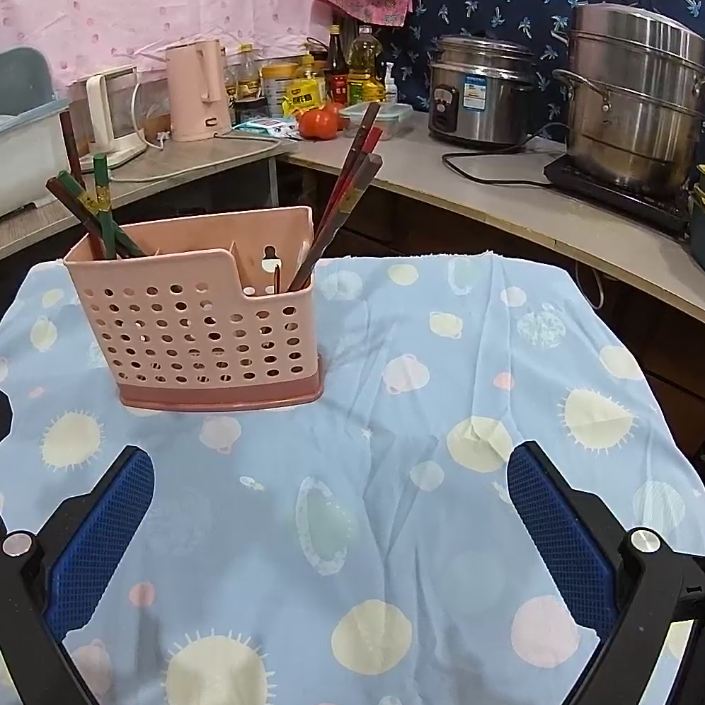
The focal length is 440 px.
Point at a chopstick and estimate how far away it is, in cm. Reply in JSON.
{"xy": [369, 164], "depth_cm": 29.0}
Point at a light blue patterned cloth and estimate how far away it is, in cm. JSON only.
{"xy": [330, 589], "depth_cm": 23.5}
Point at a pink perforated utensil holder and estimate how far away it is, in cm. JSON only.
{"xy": [185, 336], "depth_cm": 31.4}
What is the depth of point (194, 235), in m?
0.33
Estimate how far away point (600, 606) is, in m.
0.05
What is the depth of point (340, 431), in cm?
33.3
